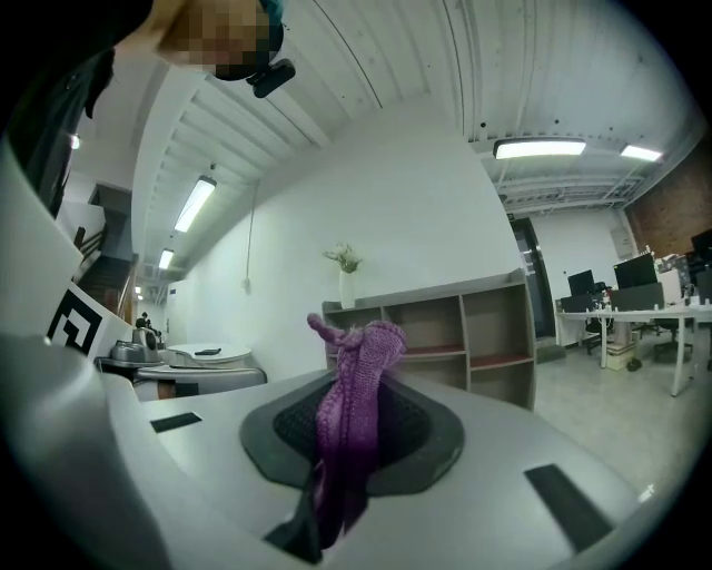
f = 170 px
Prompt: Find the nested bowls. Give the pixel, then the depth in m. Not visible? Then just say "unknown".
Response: unknown

Prompt: Depth to the spot at column 394, row 263, please.
Response: Roughly 0.828 m

Prompt: Is the spot at column 287, row 217 further back in the scene than the cloth? True or false? Not visible? Then just say "unknown".
Response: True

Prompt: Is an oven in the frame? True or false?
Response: False

Prompt: Camera distance of the spot at column 251, row 419?
Response: Roughly 0.047 m

